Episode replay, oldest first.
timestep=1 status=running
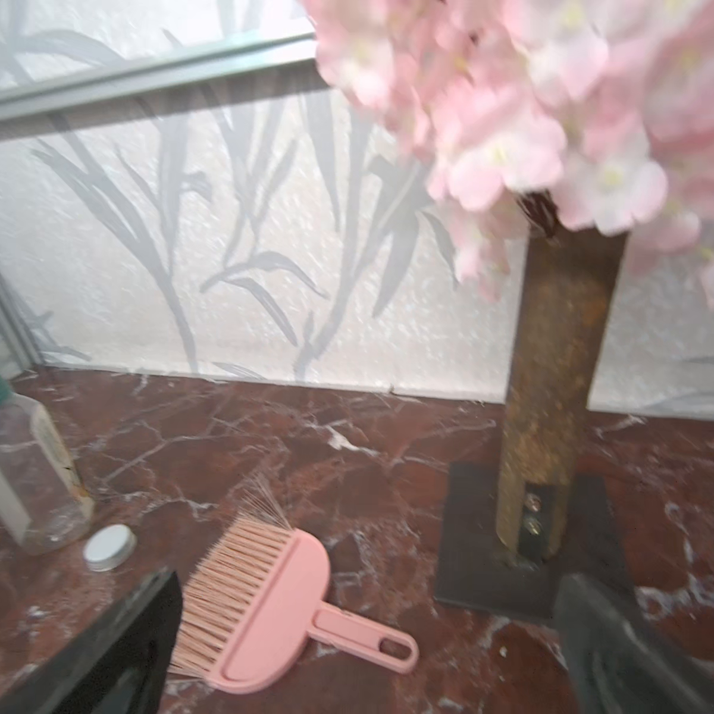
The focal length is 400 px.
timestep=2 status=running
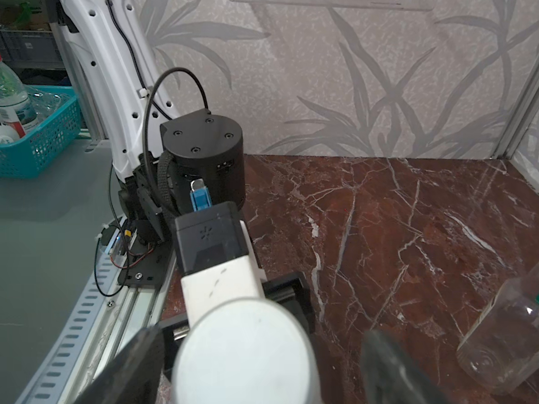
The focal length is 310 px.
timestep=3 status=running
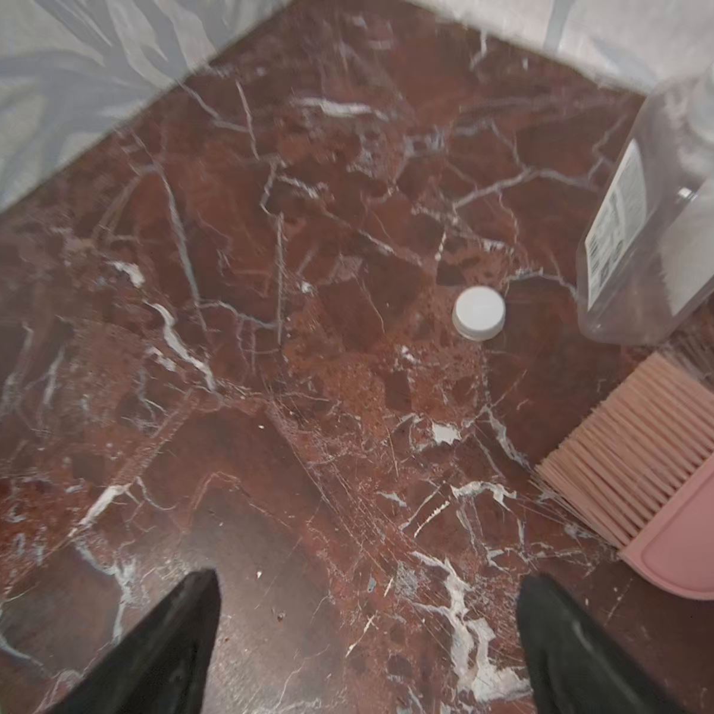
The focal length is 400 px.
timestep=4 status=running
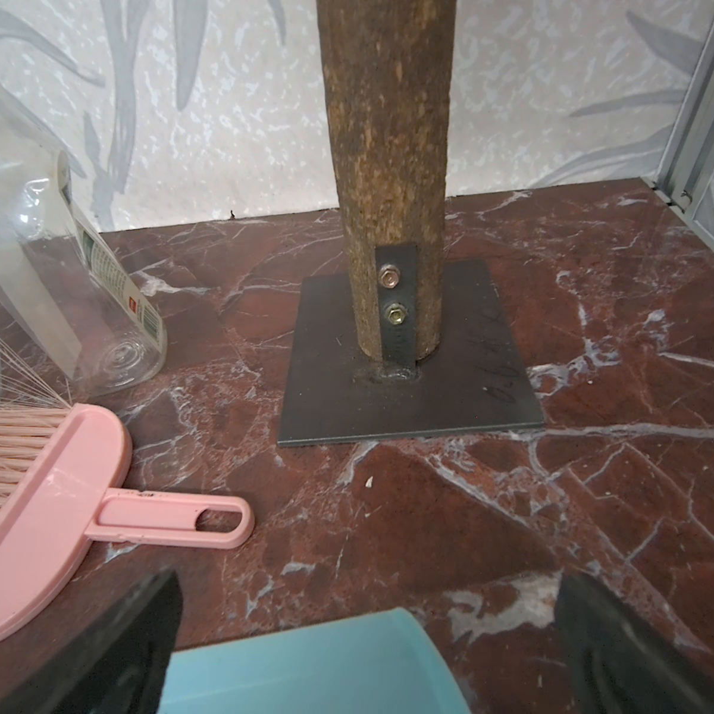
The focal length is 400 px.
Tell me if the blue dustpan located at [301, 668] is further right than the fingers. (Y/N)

N

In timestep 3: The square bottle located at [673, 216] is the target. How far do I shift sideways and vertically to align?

right: 152 mm, up: 59 mm

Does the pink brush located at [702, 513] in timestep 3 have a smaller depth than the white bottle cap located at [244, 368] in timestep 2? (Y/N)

N

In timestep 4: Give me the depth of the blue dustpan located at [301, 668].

151 mm

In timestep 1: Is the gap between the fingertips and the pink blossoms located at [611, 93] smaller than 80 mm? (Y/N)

N

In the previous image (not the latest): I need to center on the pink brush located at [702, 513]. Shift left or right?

right

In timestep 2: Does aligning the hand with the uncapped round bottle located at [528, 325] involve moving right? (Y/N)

Y

